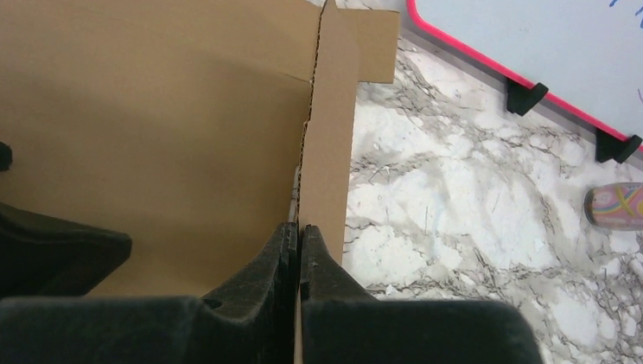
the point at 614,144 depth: 40 cm
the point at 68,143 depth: 20 cm
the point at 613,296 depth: 41 cm
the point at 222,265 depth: 23 cm
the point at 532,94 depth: 33 cm
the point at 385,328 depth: 3 cm
